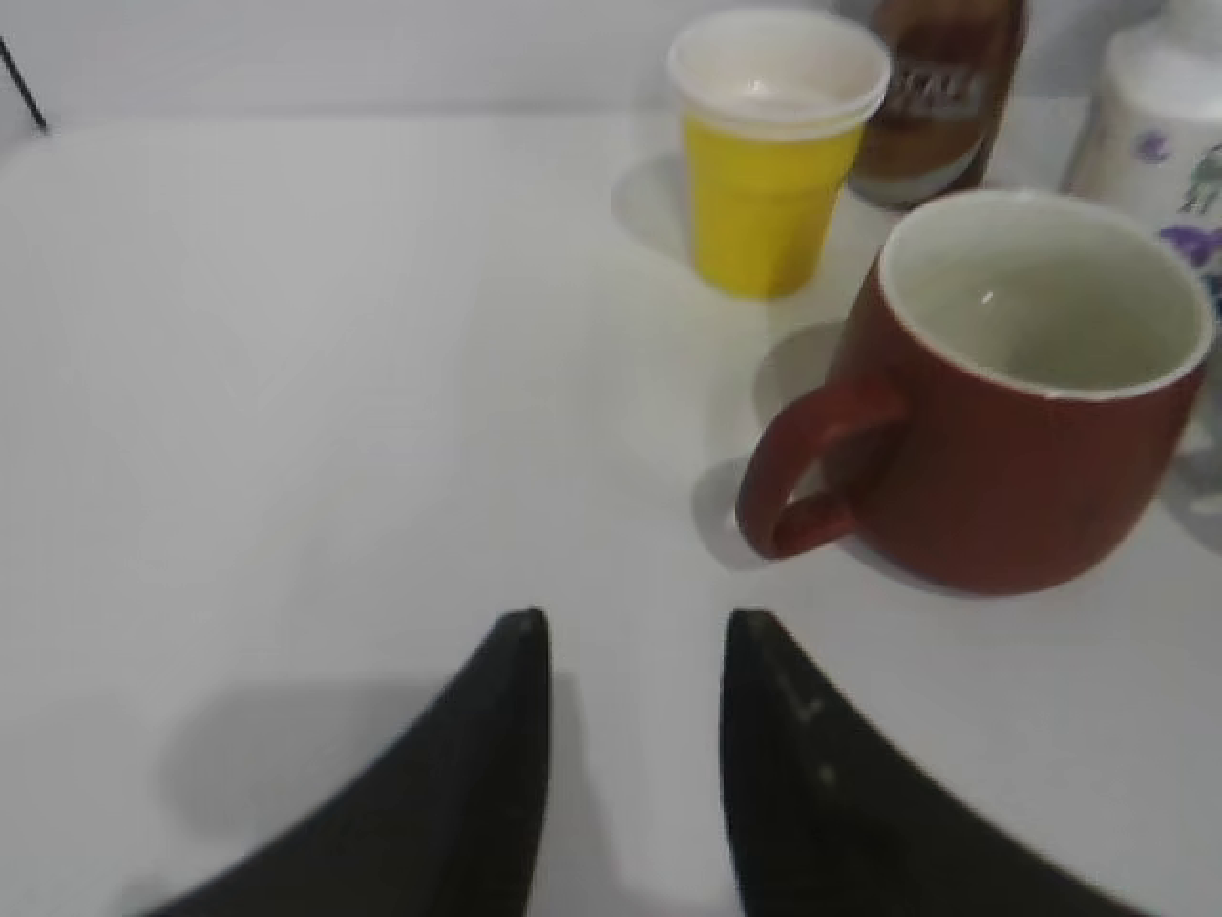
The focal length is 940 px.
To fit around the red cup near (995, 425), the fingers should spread 9 cm.
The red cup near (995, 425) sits 22 cm from the camera.
